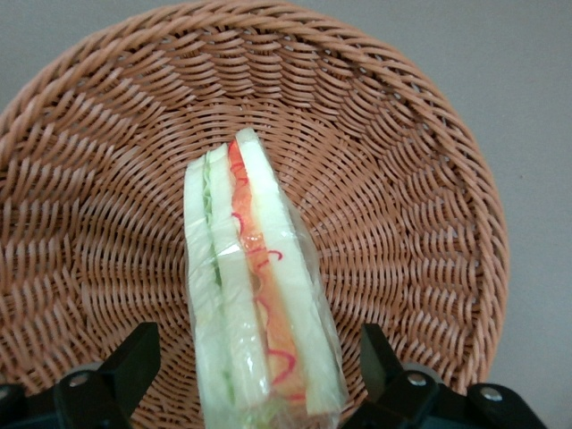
Prompt: Where in the image do you see a sandwich, and how far from the camera (in m)?
Response: (255,303), 0.13m

Prompt: Point to the basket, then give the depth in m.
Response: (419,179), 0.21m

Prompt: Range to point (46,196), in m? A rough figure will do.
Response: 0.20m

